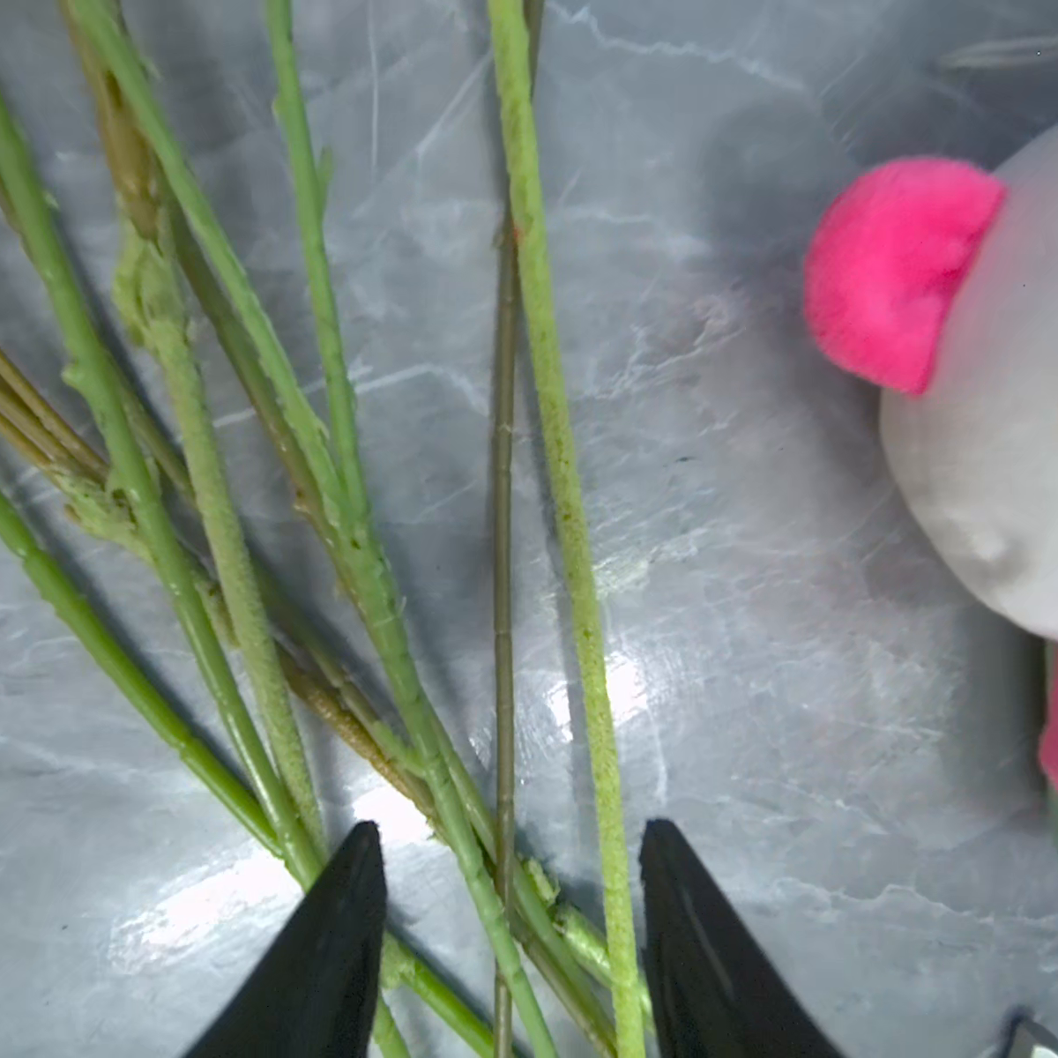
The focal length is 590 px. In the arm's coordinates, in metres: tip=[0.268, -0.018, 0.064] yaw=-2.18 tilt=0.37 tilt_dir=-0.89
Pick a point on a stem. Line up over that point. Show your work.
Stem: at (512, 68)
Spot straight below the gripper: (483, 703)
Error right in the image ≈ 0.006 m
Error up in the image ≈ 0.131 m
Image right, in the arm's axes = (cos(yaw), sin(yaw)) = (cos(-2.18), sin(-2.18)) = (-0.572, -0.820)
Image up, in the arm's axes = (-sin(yaw), cos(yaw)) = (0.820, -0.572)
Move = error right × image right + error up × image up = 0.006 × (-0.572, -0.820) + 0.131 × (0.820, -0.572) = (0.104, -0.080) m
Target = tip + move = (0.268, -0.018) + (0.104, -0.080) = (0.372, -0.098) m
Length of the move = √(0.104² + (-0.080)²) = 0.131 m
Lined up before moving (within 0.02 m)? 0.131 ≥ 0.02, so no
